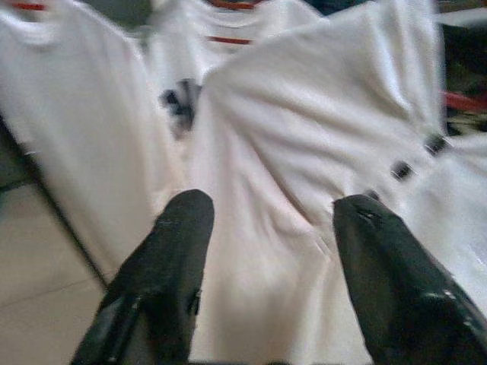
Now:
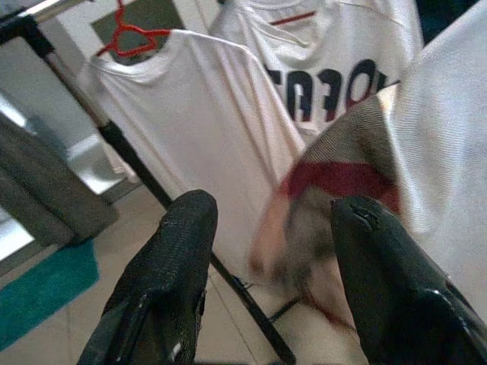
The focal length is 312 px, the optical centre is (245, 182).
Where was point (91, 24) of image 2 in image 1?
out of view
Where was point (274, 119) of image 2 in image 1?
[151, 131]
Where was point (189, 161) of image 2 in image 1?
[75, 146]
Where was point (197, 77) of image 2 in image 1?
[85, 58]
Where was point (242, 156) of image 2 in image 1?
[126, 160]
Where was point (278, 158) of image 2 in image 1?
[150, 174]
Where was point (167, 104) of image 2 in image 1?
[54, 76]
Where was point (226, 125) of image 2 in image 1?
[111, 121]
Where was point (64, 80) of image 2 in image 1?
out of view
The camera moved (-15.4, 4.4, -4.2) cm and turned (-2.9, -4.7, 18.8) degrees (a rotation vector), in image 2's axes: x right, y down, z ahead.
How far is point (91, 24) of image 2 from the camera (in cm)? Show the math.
In image 1: out of view, so can't triangulate
Depth ≈ 82.8 cm
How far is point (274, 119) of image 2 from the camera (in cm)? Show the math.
In image 1: (151, 131)
Lens distortion: small
Without the rotation = (151, 131) rotated by (2.9, 4.7, -18.8) degrees = (164, 145)
Shift in x = 164 − 274 = -110 px
Pixels from centre = 164 − 245 = -81 px
Depth = (focal length × move right − pixels from centre × move ahead) / shift = (312 × (-15.4) − (-81) × (-4.2)) / (-110) = (-4804.8 − 340.2) / (-110) = -5145 / (-110) = 46.8 cm
